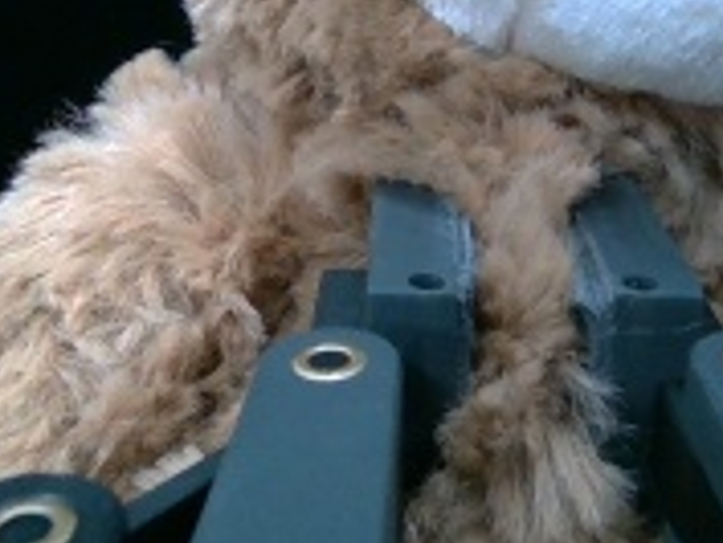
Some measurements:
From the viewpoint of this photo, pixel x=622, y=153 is 9.3 centimeters away.
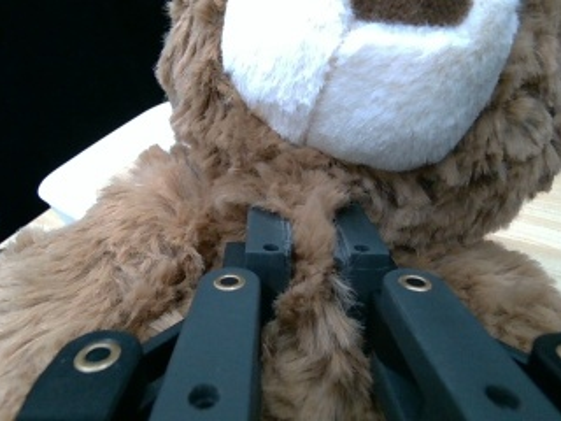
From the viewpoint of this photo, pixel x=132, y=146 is 41.0 centimeters away.
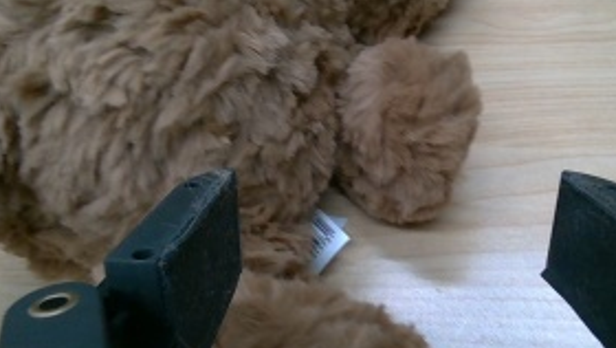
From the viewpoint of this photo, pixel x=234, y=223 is 9.7 centimeters away.
